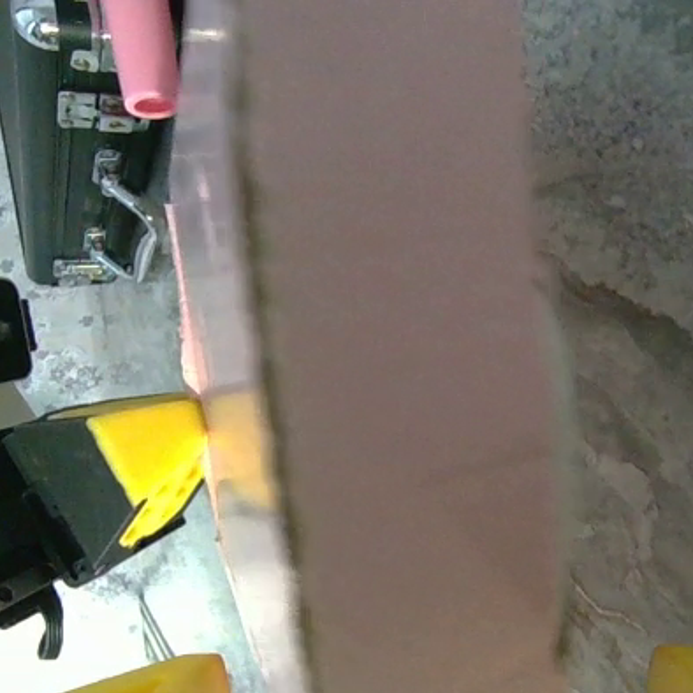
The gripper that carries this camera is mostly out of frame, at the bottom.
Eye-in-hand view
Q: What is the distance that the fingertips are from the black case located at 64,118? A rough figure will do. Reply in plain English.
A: The separation between the fingertips and the black case located at 64,118 measures 13 inches.
